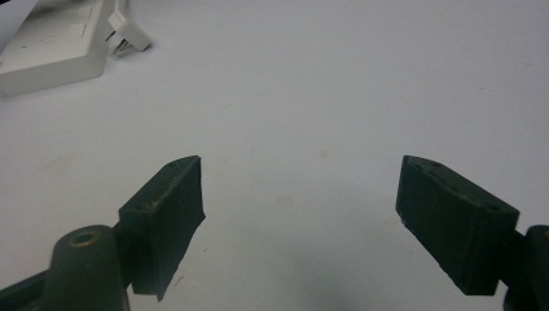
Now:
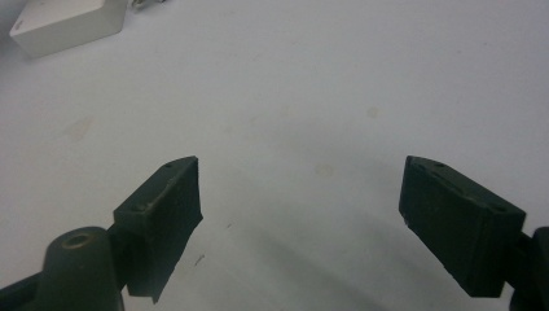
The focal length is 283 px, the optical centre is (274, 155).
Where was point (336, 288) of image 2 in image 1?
[294, 297]
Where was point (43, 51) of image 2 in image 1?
[21, 90]
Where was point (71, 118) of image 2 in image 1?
[52, 155]
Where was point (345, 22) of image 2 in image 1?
[301, 80]
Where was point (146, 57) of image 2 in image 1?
[127, 101]
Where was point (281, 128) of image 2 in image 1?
[249, 167]
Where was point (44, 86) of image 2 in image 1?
[21, 123]
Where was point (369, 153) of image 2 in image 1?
[320, 188]
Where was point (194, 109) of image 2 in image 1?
[173, 149]
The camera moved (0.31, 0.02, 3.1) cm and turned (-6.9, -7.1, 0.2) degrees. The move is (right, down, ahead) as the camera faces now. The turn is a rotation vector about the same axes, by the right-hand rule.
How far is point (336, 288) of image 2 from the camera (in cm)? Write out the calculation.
Same point in image 1: (294, 297)
Lens distortion: small
With the camera's turn undone = (294, 297) rotated by (6.9, 7.1, -0.2) degrees = (328, 258)
Shift in y = 258 - 288 = -30 px
Pixels from centre = 258 - 155 = 103 px
Depth = (focal length * move down - pixels from centre * move ahead) / shift = (283 * 0.02 - 103 * 3.1) / (-30) = (5.66 - 319.3) / (-30) = -313.64 / (-30) = 10.5 cm
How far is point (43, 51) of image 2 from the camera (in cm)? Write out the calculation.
Same point in image 1: (21, 90)
Lens distortion: small
With the camera's turn undone = (21, 90) rotated by (6.9, 7.1, -0.2) degrees = (71, 62)
Shift in x = 71 - 43 = 28 px
Pixels from centre = 71 - 274 = -203 px
Depth = (focal length * move right - pixels from centre * move ahead) / shift = (283 * 0.31 - (-203) * 3.1) / 28 = (87.73 - (-629.3)) / 28 = 717.03 / 28 = 25.6 cm
